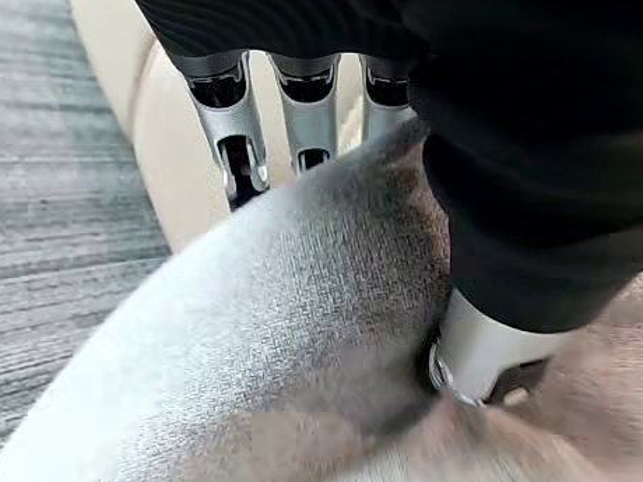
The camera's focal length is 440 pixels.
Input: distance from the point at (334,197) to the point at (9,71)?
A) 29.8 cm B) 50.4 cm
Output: B) 50.4 cm
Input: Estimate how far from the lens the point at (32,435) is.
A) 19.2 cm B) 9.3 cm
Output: B) 9.3 cm
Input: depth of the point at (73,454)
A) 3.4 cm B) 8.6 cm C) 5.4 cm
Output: B) 8.6 cm
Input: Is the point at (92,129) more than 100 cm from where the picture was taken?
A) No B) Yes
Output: A) No
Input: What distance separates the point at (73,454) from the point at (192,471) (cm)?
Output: 2.4 cm
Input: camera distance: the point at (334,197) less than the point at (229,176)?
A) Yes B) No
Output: A) Yes
